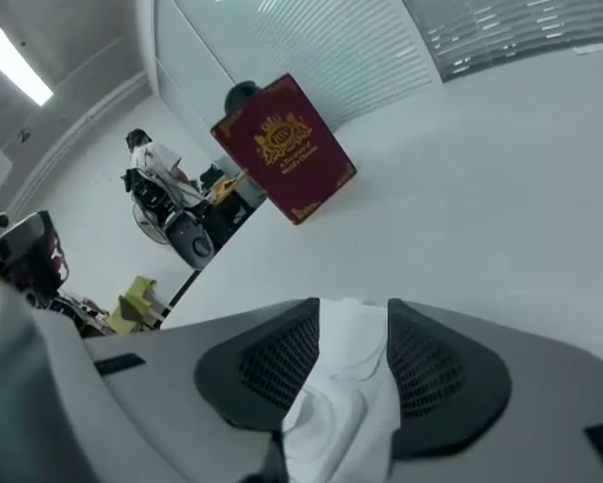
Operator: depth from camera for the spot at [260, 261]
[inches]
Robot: Somewhere near 15.7 in.
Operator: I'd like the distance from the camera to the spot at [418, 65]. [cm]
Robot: Around 41.3 cm.
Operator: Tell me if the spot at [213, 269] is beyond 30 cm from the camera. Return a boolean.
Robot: true
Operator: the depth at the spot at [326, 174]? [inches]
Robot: The camera is 14.0 in from the spot at [326, 174].
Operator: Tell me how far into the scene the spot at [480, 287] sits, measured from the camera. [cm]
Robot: Roughly 11.4 cm from the viewpoint.
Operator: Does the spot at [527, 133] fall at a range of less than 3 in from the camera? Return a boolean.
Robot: false
